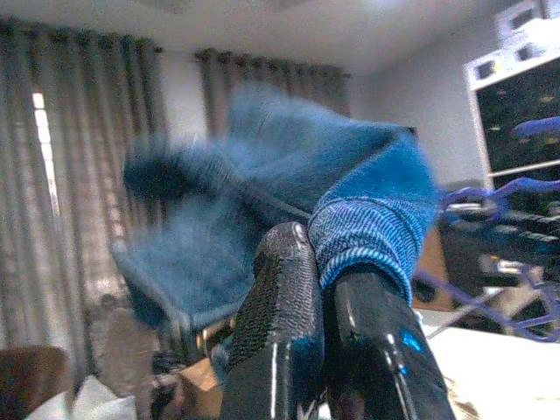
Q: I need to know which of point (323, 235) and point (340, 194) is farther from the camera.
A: Point (340, 194)
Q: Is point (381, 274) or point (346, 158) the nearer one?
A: Point (381, 274)
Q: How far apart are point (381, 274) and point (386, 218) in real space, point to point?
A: 20 mm
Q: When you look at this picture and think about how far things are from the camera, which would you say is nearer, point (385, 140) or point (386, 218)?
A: Point (386, 218)
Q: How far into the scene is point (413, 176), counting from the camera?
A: 111 mm
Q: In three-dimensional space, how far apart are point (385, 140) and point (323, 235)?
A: 54 mm
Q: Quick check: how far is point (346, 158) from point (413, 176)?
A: 22 mm
